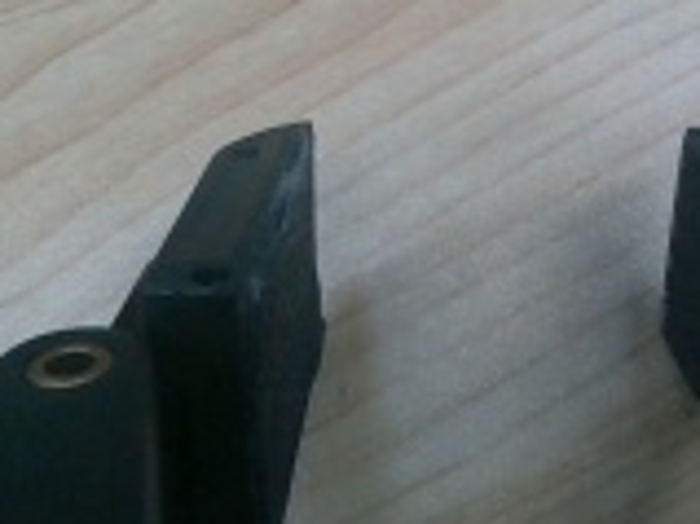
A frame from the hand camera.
Out of the point at (292, 319) and the point at (526, 266), closest to the camera is the point at (292, 319).
The scene depth at the point at (358, 195) is 12.1 cm.
The depth of the point at (609, 486) is 10.2 cm.
The vector from the point at (90, 147) to the point at (526, 266) has a length of 6.0 cm.
The point at (90, 147) lies at roughly 12.9 cm from the camera.
